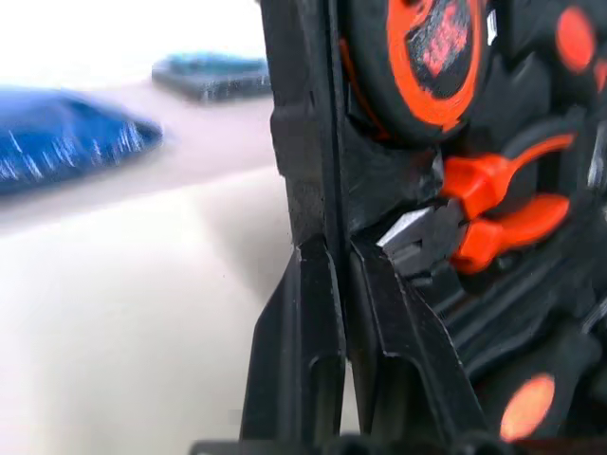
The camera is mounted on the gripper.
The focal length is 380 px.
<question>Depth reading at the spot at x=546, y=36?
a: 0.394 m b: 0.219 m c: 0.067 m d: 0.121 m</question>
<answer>d</answer>
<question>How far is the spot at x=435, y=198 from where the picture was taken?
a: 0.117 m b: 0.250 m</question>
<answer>a</answer>
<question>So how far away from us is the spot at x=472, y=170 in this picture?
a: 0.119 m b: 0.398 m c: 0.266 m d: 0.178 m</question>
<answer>a</answer>
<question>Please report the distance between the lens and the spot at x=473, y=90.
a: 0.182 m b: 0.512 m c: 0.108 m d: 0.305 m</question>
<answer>c</answer>
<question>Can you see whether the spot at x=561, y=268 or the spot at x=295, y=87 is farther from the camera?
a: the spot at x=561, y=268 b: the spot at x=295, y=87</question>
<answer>a</answer>
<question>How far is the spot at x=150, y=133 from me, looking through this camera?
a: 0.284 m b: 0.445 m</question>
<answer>a</answer>
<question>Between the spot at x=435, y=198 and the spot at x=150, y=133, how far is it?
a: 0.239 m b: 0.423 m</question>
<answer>a</answer>
